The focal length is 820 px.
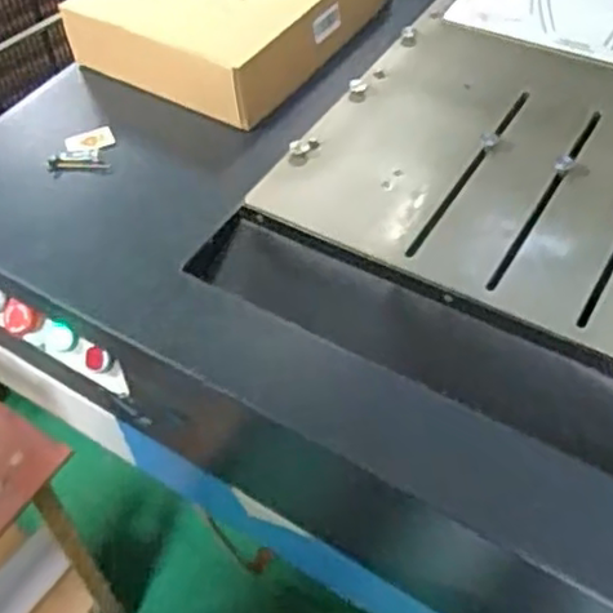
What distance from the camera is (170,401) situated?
0.76 metres

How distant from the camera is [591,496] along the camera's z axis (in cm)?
60.9

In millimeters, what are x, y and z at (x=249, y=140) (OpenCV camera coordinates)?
(-62, -182, 886)

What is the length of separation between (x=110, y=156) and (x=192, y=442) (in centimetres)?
32.4

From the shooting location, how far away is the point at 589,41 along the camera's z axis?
933 mm

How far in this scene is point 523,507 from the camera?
61.2 centimetres

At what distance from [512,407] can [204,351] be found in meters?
0.26

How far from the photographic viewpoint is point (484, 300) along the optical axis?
711 millimetres

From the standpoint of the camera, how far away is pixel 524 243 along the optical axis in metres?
0.73

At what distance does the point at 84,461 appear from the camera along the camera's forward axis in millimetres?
1482

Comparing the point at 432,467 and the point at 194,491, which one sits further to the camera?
the point at 194,491

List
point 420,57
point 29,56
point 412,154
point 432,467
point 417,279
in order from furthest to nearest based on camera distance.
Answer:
point 29,56 > point 420,57 > point 412,154 > point 417,279 > point 432,467

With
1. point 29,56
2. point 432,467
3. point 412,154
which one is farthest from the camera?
point 29,56

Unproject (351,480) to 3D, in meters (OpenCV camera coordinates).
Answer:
(0.035, 0.133, 0.660)

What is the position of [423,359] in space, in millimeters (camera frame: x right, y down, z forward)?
(100, 44, 714)

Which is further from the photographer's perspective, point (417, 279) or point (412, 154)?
point (412, 154)

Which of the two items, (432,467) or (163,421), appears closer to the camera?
(432,467)

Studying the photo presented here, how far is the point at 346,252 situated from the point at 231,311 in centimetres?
12.2

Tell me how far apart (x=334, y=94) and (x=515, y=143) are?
209 millimetres

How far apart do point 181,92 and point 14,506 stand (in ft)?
1.70

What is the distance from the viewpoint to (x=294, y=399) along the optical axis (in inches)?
27.00

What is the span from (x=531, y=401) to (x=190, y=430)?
1.020 feet

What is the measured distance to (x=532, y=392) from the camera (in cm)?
67.9
